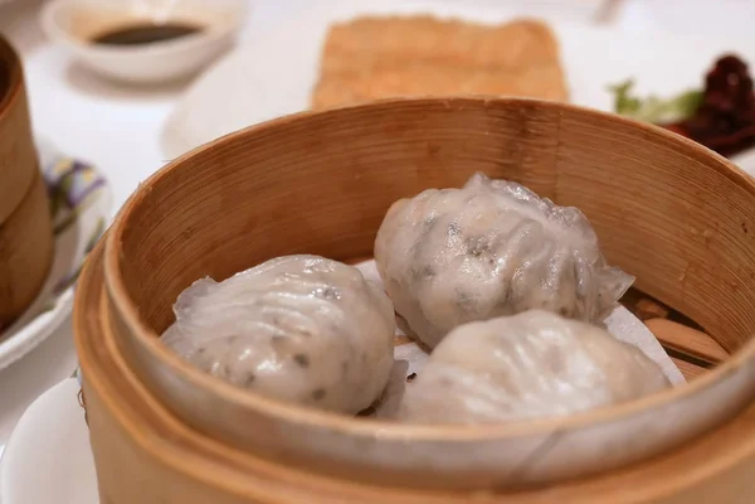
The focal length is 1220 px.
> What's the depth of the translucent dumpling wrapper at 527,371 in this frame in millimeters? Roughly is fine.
It's 303 millimetres away.
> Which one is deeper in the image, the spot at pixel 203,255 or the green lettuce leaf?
I'd go with the green lettuce leaf.
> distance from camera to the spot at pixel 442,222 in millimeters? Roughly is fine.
Somewhere near 345 millimetres.
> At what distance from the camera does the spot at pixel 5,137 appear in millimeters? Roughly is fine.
I'd say 405 millimetres.
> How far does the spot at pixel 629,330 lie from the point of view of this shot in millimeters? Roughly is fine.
Somewhere near 352 millimetres.
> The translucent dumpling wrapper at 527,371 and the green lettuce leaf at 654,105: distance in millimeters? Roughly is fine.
They're about 258 millimetres apart.
